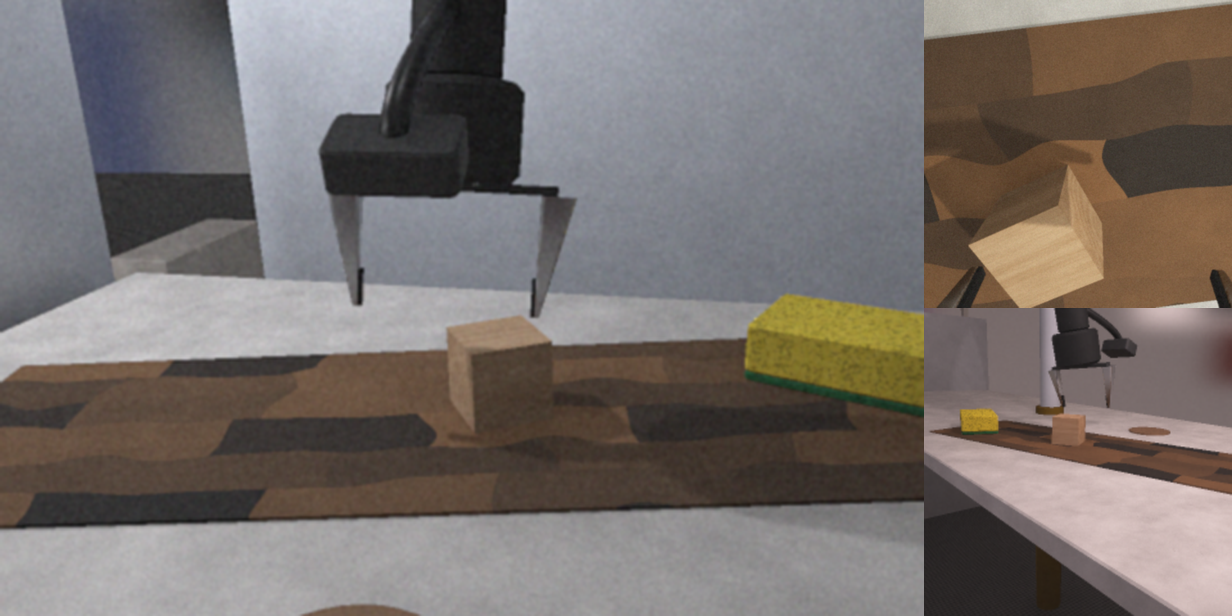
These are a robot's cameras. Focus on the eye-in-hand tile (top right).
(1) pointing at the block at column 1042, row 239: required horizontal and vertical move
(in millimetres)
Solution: 28 mm left, 1 mm up
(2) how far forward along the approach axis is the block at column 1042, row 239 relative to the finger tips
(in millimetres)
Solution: 17 mm
